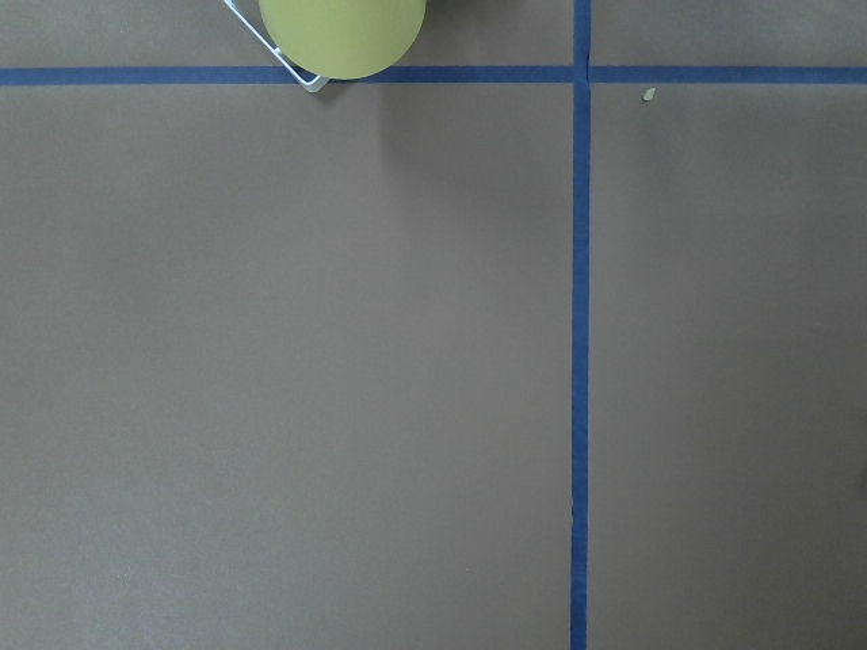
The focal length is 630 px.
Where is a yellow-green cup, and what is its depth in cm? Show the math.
Position in the image: (339, 39)
Opposite edges: (274, 39), (415, 39)
Size in the image = 415 - 274 = 141 px
Actual size: about 6.2 cm
Distance = focal length * actual size / size in the image = 630 * 6.2 / 141 = 27.7 cm
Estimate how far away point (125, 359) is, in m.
0.37
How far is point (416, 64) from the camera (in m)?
0.37
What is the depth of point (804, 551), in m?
0.39
